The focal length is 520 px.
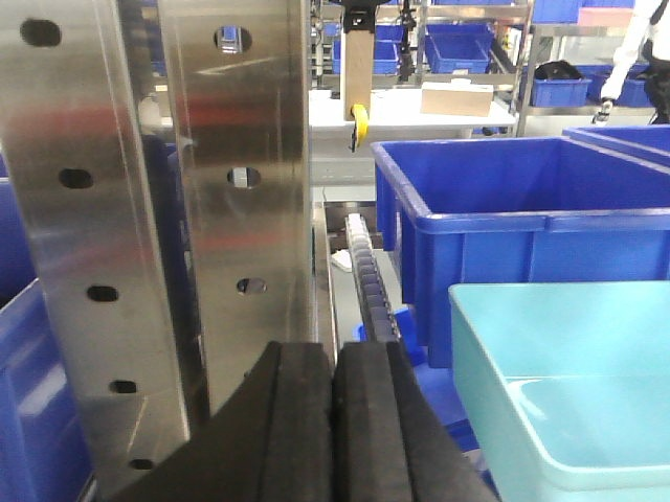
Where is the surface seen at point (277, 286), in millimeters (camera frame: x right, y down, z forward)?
(-19, 24, 221)

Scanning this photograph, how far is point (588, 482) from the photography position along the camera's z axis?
10.47 inches

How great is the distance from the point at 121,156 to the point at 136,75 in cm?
2.9

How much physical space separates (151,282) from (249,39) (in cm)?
10.4

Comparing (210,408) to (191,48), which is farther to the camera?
(210,408)

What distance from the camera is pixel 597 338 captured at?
1.604ft

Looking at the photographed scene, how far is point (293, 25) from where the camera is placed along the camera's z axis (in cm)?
20.4

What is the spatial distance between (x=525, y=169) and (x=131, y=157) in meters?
0.783

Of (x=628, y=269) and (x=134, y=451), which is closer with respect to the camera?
(x=134, y=451)

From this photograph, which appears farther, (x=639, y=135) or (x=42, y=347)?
(x=639, y=135)

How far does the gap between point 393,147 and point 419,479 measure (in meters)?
0.809

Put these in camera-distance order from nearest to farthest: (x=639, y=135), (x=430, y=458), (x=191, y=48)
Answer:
(x=430, y=458) → (x=191, y=48) → (x=639, y=135)

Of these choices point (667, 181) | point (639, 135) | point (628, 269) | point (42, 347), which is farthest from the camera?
point (639, 135)

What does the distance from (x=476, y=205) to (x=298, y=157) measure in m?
0.730

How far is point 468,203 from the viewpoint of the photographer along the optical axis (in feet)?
2.873

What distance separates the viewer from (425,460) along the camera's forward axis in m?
0.077

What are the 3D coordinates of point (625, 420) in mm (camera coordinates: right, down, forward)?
(261, 165, 450)

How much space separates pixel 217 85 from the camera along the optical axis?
189 mm

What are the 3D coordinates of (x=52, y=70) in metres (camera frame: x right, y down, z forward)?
(-0.096, -0.057, 0.187)

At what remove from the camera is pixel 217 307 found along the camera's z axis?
0.732 ft

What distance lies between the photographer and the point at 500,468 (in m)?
0.352

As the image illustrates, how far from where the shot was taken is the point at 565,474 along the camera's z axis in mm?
267

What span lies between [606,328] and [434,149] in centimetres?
43.0
